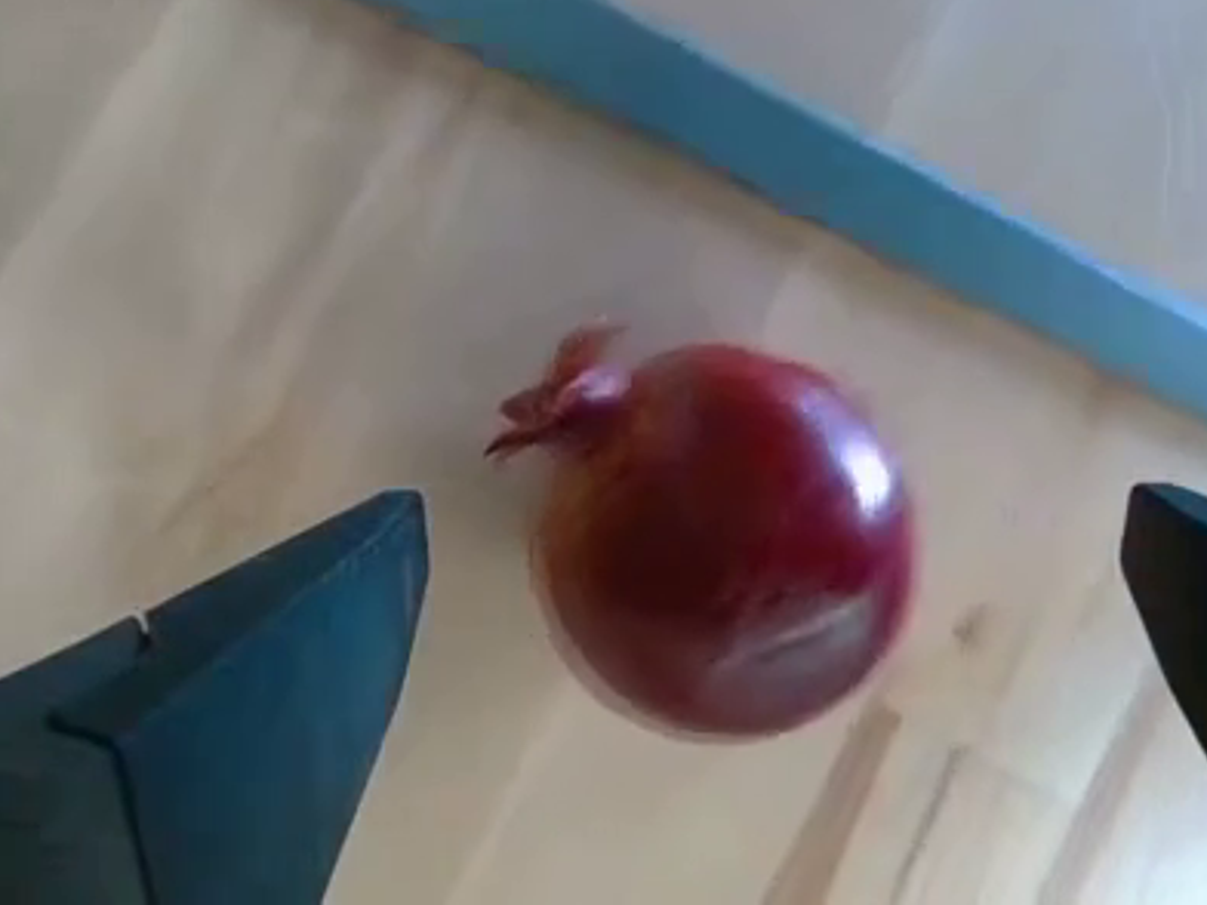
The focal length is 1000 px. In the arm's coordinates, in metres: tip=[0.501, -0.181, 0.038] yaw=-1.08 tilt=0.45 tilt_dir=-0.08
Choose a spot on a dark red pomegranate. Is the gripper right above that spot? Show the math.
Dark red pomegranate: at (725, 534)
Where the gripper would land: (797, 522)
Error right in the picture ~ -0.008 m
Error up in the picture ~ 0.000 m
Picture right, in the arm's axes = (cos(yaw), sin(yaw)) = (cos(-1.08), sin(-1.08)) = (0.471, -0.882)
Picture up, in the arm's axes = (-sin(yaw), cos(yaw)) = (0.882, 0.471)
Move = error right * picture right + error up * picture up = -0.008 * (0.471, -0.882) + 0.000 * (0.882, 0.471) = (-0.004, 0.007) m
New position = tip + move = (0.501, -0.181) + (-0.004, 0.007) = (0.497, -0.174) m
Distance to move = sqrt((-0.004)**2 + 0.007**2) = 0.008 m
Lined up (within 0.02 m)? 0.008 < 0.02, so yes
